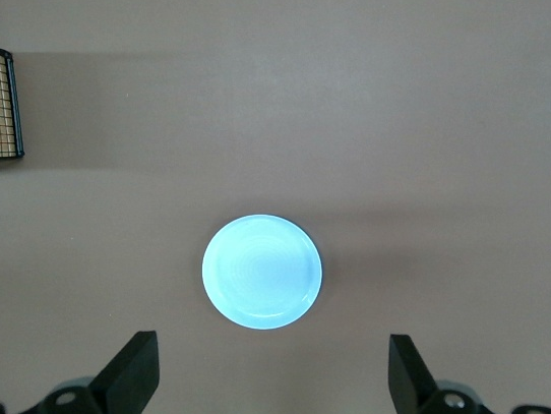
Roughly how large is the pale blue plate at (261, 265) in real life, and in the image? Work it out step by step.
Actual span ≈ 18.8 cm
Opposite edges: (202, 272), (321, 272)
Span in pixels = 321 - 202 = 119 px
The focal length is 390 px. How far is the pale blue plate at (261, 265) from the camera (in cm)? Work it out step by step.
Depth = focal length × actual span / span in pixels = 390 × 18.8 / 119 = 61.6 cm
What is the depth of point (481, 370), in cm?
64.6
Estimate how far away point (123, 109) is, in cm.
59.8
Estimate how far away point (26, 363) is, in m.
0.67
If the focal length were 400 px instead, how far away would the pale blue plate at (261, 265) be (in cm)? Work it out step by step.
Depth = focal length × actual span / span in pixels = 400 × 18.8 / 119 = 63.2 cm
